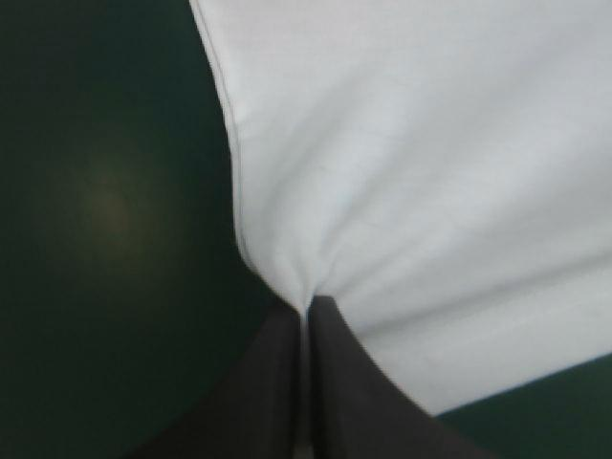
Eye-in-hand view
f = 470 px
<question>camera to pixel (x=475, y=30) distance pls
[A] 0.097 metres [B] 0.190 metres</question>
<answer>[B] 0.190 metres</answer>
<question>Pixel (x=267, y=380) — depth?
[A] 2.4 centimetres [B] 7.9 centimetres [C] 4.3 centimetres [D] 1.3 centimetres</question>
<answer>[B] 7.9 centimetres</answer>
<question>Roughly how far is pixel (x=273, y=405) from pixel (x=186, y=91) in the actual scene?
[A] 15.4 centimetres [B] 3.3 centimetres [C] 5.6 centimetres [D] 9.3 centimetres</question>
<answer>[A] 15.4 centimetres</answer>
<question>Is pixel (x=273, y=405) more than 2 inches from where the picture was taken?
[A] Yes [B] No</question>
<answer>[A] Yes</answer>
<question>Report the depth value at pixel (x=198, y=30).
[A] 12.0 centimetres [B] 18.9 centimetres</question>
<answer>[B] 18.9 centimetres</answer>
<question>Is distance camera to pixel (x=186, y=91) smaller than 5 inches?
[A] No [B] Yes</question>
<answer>[A] No</answer>
